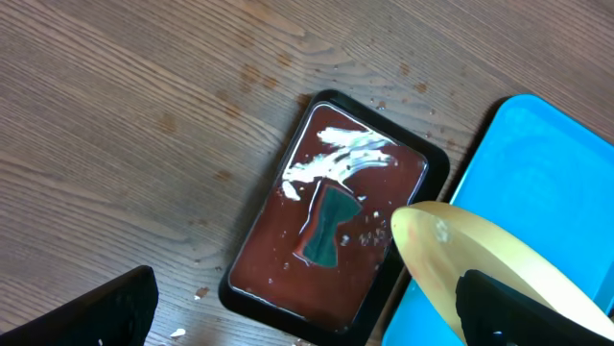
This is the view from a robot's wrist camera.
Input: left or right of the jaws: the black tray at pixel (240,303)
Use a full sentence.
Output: Horizontally, the black tray at pixel (240,303) is offset from the gripper to the left.
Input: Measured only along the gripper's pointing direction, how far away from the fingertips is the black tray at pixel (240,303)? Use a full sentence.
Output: Depth-wise, along the approach, the black tray at pixel (240,303) lies in front of the fingers by 7.5 in.
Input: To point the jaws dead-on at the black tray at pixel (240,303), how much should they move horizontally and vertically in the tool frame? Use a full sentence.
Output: It's 3.2 in to the left and 8.9 in down in the gripper's frame.
